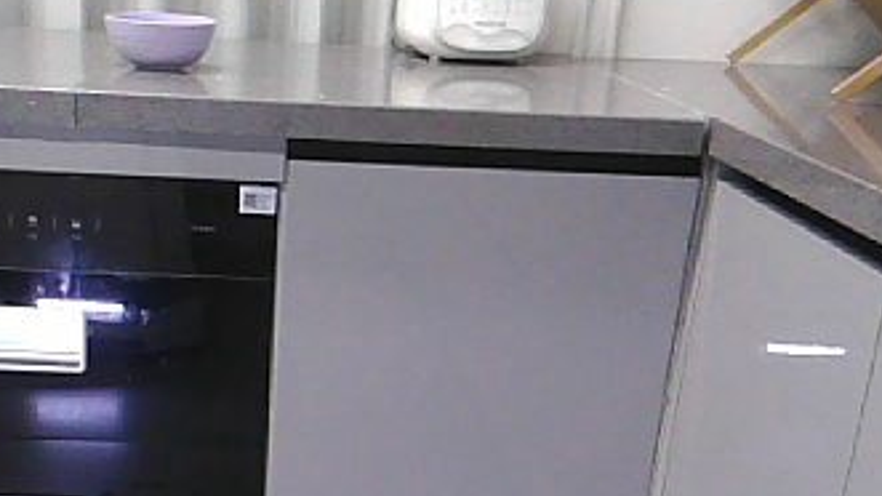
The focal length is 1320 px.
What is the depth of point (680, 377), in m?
1.519
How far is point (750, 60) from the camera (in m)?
2.052
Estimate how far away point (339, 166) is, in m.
1.453
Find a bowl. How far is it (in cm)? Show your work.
Position in the image: (153, 38)
Edge pixels: (110, 41), (209, 41)
Span in pixels = 209 - 110 = 99 px
Real span ≈ 11.6 cm
Distance from the camera = focal length * real span / span in pixels = 1320 * 11.6 / 99 = 154.7 cm
